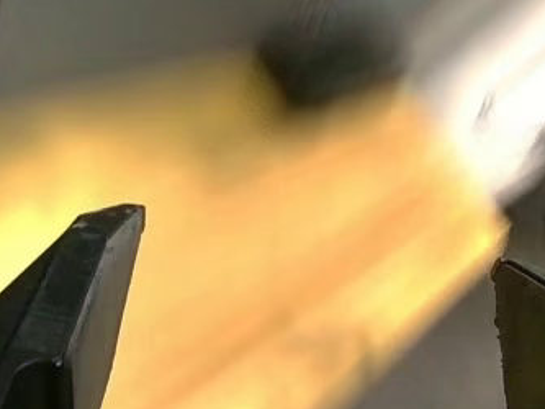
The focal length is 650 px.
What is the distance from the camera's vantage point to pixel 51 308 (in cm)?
8.7

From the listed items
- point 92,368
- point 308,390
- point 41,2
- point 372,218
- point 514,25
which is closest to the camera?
point 92,368

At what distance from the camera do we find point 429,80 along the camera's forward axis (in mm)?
1030

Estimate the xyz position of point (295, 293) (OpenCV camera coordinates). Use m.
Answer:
(0.017, 0.070, 0.508)

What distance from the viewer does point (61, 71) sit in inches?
16.98

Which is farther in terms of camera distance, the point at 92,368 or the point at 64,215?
the point at 64,215

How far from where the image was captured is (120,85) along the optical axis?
1.648ft

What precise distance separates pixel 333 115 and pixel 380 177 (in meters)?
0.078

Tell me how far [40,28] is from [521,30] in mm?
732

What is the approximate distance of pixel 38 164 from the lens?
0.455 meters

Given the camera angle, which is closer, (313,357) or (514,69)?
(313,357)

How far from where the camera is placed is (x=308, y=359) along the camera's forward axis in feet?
1.574

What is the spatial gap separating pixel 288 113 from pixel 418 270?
190 mm

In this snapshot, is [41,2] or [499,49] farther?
[499,49]

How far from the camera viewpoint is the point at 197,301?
18.08 inches

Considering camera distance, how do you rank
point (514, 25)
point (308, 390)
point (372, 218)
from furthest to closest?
point (514, 25) > point (372, 218) > point (308, 390)

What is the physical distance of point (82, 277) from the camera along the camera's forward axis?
9.5cm

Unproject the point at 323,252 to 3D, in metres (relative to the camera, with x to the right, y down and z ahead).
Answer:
(0.042, 0.041, 0.546)

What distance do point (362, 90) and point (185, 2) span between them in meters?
0.254

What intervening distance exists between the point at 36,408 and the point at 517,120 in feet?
3.366

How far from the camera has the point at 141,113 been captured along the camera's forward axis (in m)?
0.528

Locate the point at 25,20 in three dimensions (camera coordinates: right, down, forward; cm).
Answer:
(-13.8, -10.2, 36.3)

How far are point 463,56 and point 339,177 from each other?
476mm
